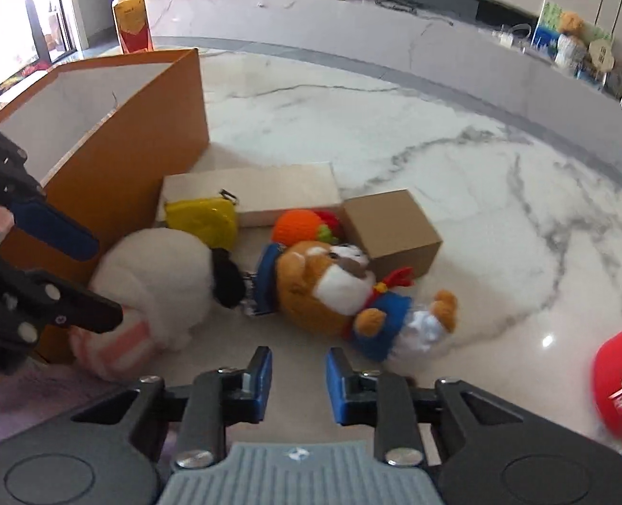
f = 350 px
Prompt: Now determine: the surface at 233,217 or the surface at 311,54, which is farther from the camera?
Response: The surface at 311,54.

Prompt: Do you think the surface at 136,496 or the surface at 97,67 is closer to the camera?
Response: The surface at 136,496.

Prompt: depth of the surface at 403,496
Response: 1.7 inches.

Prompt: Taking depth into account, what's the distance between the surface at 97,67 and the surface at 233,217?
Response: 11.9 inches.

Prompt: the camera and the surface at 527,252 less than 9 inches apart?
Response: No.

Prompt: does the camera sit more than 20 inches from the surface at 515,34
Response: Yes.

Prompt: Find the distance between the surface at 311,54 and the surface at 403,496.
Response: 75.3 inches.

